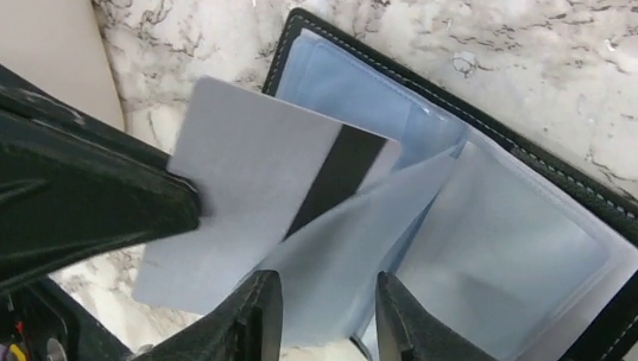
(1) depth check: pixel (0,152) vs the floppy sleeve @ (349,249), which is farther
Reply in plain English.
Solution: Farther: the floppy sleeve @ (349,249)
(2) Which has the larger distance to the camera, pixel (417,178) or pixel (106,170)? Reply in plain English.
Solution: Pixel (417,178) is farther.
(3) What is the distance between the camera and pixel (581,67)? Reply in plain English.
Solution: 142 millimetres.
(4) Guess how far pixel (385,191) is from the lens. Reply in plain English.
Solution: Maybe 152 millimetres.
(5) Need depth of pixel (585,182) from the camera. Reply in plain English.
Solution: The depth is 142 millimetres.
